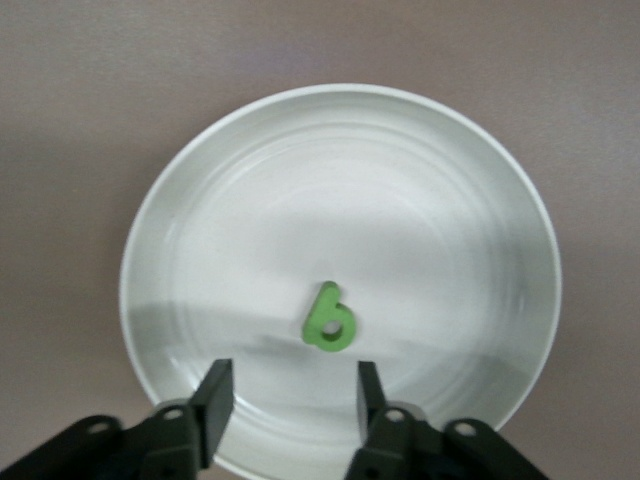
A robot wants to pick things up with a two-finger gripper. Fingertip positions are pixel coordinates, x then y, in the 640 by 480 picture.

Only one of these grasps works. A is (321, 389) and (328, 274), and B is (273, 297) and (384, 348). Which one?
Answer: B

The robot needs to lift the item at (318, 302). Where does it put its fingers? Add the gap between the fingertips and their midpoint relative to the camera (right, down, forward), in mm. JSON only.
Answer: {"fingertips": [[279, 326], [374, 311]], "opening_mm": 48, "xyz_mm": [2, 39, 195]}

